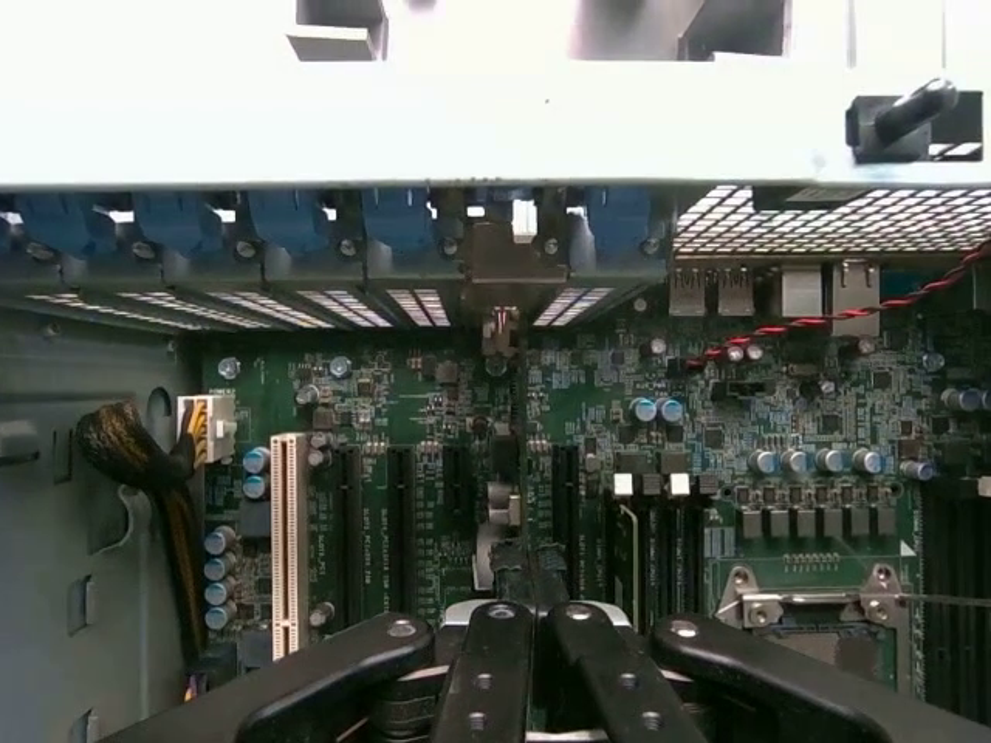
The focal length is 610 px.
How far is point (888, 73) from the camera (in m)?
0.084
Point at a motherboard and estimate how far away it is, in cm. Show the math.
Pixel: (740, 488)
Edge pixels: (206, 471), (922, 499)
Size in pixels = sqrt((922 - 206)^2 + (499 - 471)^2) = 717 px
Actual size ≈ 27.6 cm
Distance = focal length * actual size / size in pixels = 610 * 27.6 / 717 = 23.5 cm
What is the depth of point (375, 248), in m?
0.122
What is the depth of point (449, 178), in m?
0.082
